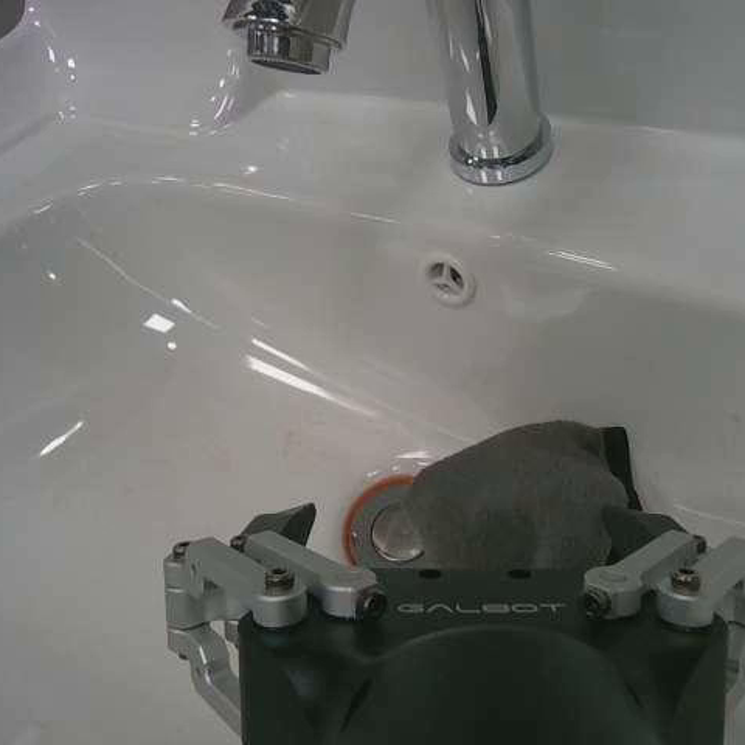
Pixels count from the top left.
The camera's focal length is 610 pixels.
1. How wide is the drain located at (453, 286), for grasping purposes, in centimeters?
2.8 centimeters
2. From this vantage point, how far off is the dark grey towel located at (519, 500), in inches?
10.1 inches
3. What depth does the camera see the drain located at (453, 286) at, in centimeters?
28.8 centimeters
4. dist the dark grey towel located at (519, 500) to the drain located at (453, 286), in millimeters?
104 millimeters
